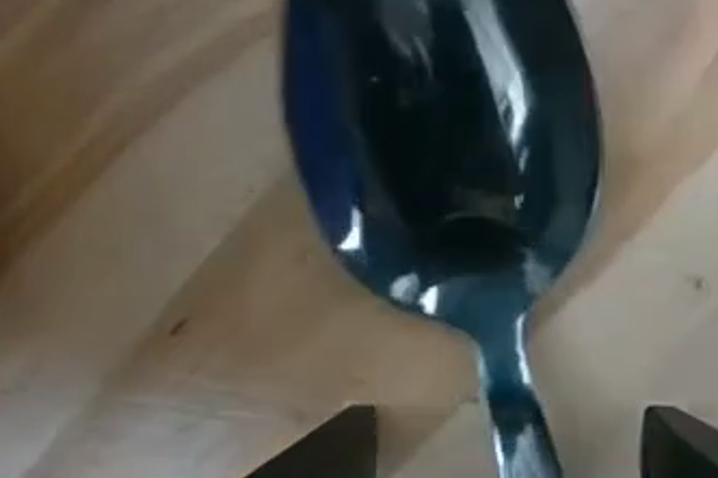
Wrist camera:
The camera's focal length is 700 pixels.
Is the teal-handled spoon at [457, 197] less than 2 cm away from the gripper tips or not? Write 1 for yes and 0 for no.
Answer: 0
